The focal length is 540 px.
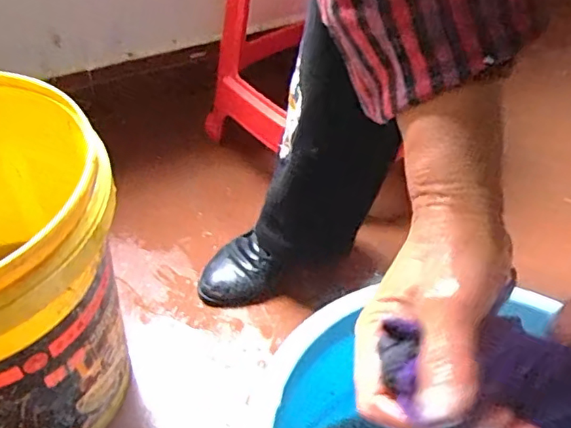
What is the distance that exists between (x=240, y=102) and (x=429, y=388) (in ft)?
2.786

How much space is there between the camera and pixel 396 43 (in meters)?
0.316

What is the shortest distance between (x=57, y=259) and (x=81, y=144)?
0.297 metres

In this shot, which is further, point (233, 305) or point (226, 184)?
point (226, 184)

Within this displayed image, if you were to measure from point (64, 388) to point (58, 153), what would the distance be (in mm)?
287

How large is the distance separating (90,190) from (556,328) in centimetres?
33.5

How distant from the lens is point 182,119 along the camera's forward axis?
1.051m

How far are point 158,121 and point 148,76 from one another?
0.285 ft

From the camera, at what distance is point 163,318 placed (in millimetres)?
756

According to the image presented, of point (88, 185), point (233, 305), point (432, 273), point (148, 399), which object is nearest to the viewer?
point (432, 273)

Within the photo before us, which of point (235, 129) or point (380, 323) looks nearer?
point (380, 323)

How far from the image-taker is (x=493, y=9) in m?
0.302

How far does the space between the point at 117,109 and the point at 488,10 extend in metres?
0.844

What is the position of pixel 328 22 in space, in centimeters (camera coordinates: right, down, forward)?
(2.2, -11.4, 34.2)

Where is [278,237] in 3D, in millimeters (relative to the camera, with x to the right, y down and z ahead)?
(-13, 32, 708)

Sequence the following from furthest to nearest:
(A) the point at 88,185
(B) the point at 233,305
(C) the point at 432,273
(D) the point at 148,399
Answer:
(B) the point at 233,305, (D) the point at 148,399, (A) the point at 88,185, (C) the point at 432,273

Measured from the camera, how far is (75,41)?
0.946 metres

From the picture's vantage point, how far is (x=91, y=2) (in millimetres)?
917

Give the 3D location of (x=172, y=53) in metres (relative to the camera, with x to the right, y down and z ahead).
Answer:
(-0.224, -0.313, 1.049)

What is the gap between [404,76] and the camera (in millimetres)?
318

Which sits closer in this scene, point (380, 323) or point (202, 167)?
point (380, 323)

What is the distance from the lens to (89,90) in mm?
990

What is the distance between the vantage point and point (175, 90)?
3.489 feet
